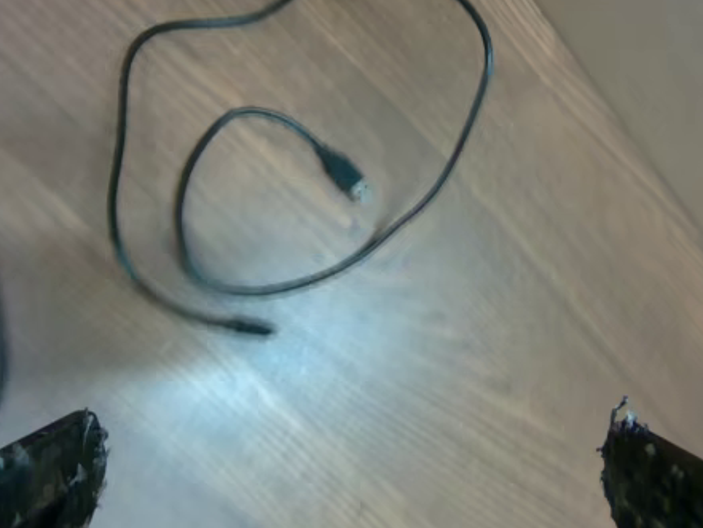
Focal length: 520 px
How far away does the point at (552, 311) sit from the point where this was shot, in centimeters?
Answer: Roughly 42.8 centimeters from the viewpoint.
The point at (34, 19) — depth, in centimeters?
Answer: It's 30.1 centimeters away.
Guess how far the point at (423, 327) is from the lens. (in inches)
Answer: It's about 15.1 inches away.
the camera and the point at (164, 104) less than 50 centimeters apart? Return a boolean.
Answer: true
